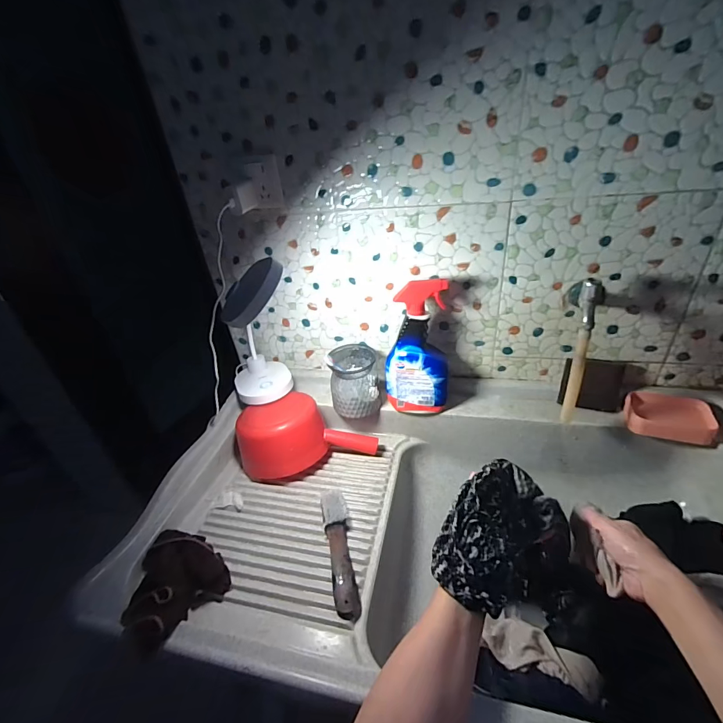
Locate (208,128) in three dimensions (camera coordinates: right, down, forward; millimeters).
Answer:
(-262, -399, 635)

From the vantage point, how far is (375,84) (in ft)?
1.799

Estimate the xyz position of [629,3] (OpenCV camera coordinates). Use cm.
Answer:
(32.4, -43.2, 44.8)

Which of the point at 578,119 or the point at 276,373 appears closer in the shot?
the point at 578,119

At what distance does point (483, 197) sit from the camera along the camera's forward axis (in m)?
0.605

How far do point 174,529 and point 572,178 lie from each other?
0.839 metres

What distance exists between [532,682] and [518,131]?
77.7cm

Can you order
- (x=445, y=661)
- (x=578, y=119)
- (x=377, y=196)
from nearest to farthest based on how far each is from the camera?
(x=445, y=661)
(x=578, y=119)
(x=377, y=196)

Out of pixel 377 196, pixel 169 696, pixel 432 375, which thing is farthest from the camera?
pixel 432 375

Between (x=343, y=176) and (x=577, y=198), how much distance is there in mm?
377

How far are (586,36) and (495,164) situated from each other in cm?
16.9

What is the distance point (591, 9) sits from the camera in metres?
0.459

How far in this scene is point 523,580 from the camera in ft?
1.980

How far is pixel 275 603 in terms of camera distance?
1.700ft

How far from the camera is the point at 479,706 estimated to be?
1.259ft

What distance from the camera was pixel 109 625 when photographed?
1.686 ft

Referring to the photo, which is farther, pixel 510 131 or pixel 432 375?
pixel 432 375

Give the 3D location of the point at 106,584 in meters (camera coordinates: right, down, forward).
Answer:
(-0.364, 0.317, 0.529)

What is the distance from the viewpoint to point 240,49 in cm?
56.5

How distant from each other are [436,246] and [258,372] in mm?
464

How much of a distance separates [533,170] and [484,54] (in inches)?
6.68

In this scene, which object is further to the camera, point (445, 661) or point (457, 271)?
point (457, 271)

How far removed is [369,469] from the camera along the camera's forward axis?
74.0cm
